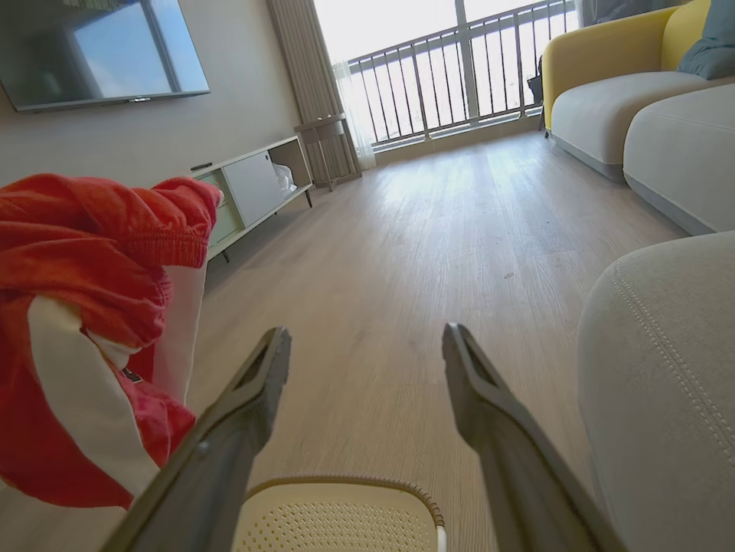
Can you tell if the spot at (171, 119) is more than 500 cm away from the camera? Answer yes or no.

No

Tell me the distance from the viewpoint to the spot at (491, 260). Report lengths in cm. A rough figure will do.

I'd say 128 cm.

What's the 3D distance the spot at (687, 257) to the spot at (491, 260)? Report lengths in cm. A rough figure will do.

It comes to 89 cm.

Let me know the depth of the spot at (432, 323). Report lengths in cm. A rough figure will do.

I'd say 104 cm.

Quick one: how much further out is the spot at (233, 99) than the spot at (687, 257)? Report lengths in cm. A rough figure will do.

About 214 cm further away.

camera to the spot at (288, 27) distance pls
Report lengths in cm. A rough figure will do.

It's about 308 cm away.

